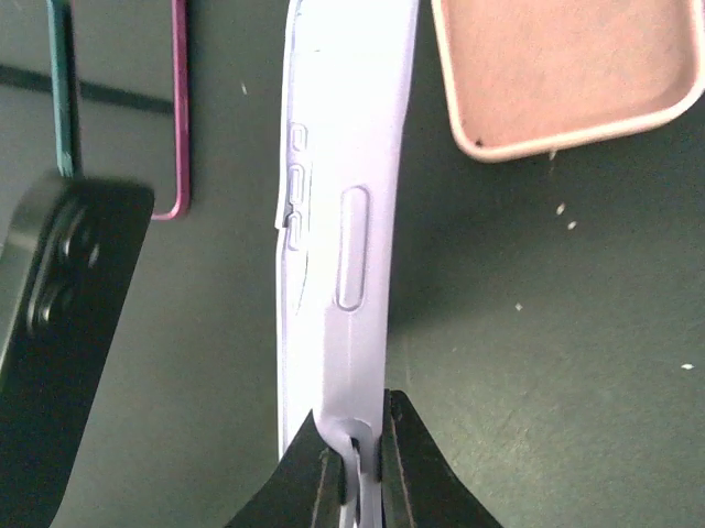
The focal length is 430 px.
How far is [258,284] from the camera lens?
0.683ft

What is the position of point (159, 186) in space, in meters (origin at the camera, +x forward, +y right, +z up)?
(0.218, -0.096, 0.040)

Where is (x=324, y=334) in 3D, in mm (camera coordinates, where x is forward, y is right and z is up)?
(60, -3, -10)

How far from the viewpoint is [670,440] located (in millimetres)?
149

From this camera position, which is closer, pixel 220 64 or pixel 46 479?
pixel 46 479

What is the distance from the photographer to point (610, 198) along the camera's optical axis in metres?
0.148

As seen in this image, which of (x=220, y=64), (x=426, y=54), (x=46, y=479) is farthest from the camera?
(x=220, y=64)

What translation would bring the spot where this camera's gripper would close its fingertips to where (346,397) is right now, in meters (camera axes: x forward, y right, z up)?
(-0.033, -0.003, 0.014)

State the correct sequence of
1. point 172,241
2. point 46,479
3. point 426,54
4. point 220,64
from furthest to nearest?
1. point 172,241
2. point 220,64
3. point 426,54
4. point 46,479

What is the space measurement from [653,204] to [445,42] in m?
0.092

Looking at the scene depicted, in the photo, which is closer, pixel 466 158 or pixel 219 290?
pixel 466 158

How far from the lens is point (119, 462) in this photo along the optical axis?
0.264 m

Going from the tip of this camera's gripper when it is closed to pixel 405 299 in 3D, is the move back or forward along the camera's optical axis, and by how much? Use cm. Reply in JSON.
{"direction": "forward", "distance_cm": 8.5}

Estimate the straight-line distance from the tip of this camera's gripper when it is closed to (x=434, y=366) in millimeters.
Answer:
90

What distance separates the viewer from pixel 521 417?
168 mm

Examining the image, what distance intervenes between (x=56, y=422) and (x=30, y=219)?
0.070 m

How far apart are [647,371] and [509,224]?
0.228 feet

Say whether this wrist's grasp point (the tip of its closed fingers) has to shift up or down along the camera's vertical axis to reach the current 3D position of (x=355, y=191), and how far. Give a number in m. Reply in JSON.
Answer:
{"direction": "up", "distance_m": 0.043}

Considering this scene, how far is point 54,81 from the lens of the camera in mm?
235

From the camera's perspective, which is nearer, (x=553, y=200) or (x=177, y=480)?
(x=553, y=200)

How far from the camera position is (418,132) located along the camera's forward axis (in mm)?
171

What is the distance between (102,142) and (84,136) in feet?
0.048

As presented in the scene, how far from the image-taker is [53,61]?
0.233 metres

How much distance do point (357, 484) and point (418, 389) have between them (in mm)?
122

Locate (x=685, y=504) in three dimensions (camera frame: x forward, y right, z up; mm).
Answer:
(150, 118, -84)

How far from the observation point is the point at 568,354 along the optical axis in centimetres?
15.9

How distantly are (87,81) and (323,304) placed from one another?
9.40 inches
